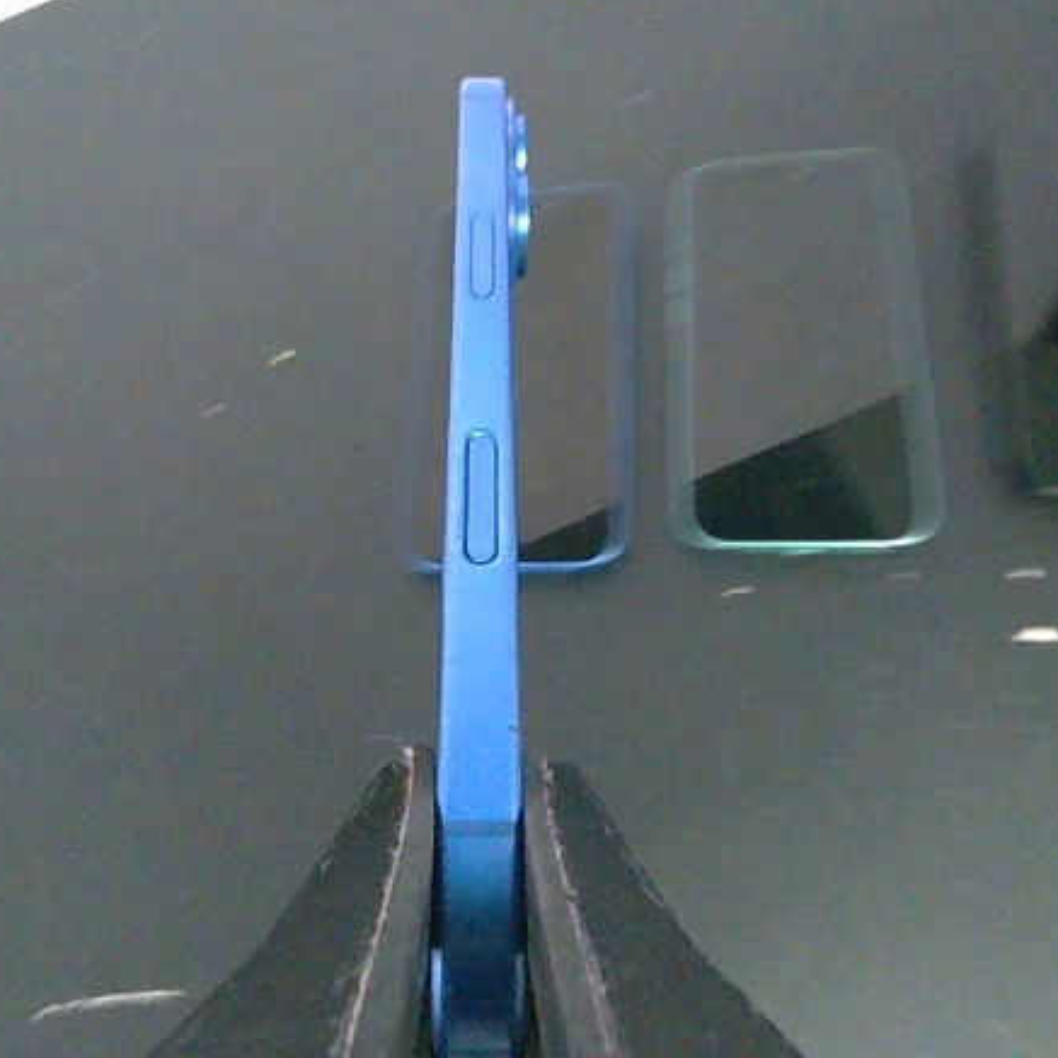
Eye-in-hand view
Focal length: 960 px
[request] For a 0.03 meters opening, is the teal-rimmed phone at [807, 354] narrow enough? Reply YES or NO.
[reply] NO.
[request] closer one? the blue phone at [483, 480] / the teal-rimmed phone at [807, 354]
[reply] The blue phone.
